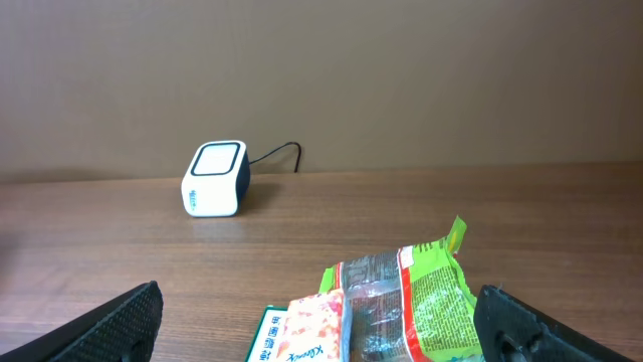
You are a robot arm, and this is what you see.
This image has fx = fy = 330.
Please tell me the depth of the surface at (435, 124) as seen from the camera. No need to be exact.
58cm.
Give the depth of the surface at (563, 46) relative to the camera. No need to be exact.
50cm.
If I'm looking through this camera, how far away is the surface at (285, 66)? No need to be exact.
57cm.
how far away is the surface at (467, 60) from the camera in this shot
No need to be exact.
53cm.
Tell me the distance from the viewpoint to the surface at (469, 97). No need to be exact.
55cm.
